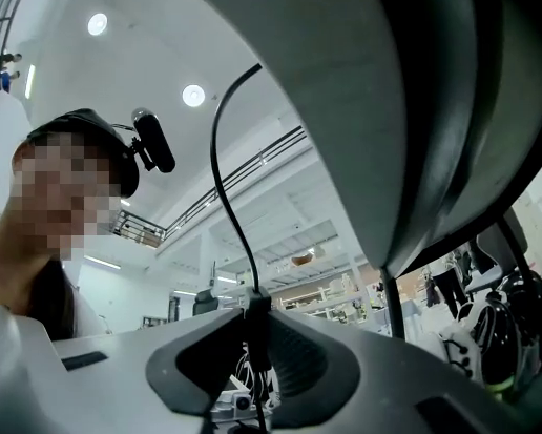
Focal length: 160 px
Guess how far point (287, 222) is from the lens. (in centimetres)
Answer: 360.0 centimetres, roughly.
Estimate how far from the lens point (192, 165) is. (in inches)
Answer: Depth: 192.8 inches.
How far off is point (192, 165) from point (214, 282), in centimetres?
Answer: I'd say 420.8 centimetres.
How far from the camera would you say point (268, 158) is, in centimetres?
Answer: Estimated at 321.3 centimetres.
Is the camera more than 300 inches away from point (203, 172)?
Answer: Nope.
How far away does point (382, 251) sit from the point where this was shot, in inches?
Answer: The depth is 13.0 inches.
